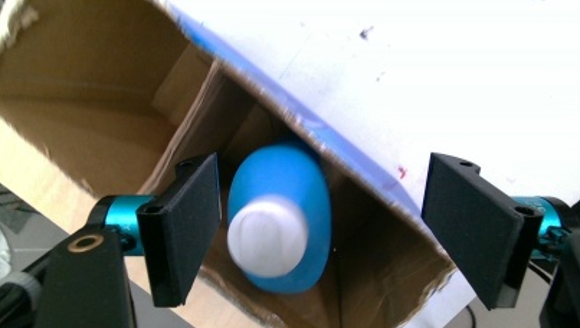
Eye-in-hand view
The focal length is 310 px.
The spot at pixel (141, 61) or the bottle @ (278, 216), farther from camera?
spot at pixel (141, 61)
The spot at pixel (451, 99) — depth (centimeters)?
28.7
From the spot at pixel (110, 82), how far is the bottle @ (278, 216) (centimeters)?
20.5
Give me the range from the camera to the spot at pixel (482, 138). Use centimeters.
29.0
Find the real distance, not the image one, between the spot at pixel (203, 317) and the spot at pixel (451, 99). Use centimeters.
37.0
